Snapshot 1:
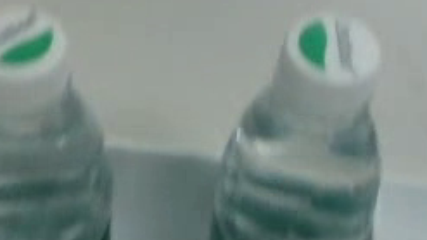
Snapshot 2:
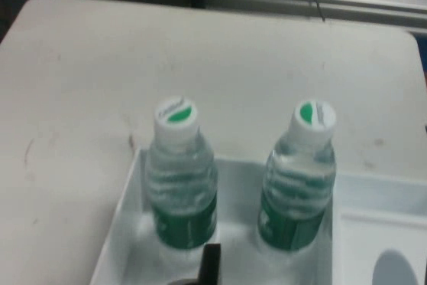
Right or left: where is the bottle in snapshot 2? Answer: right
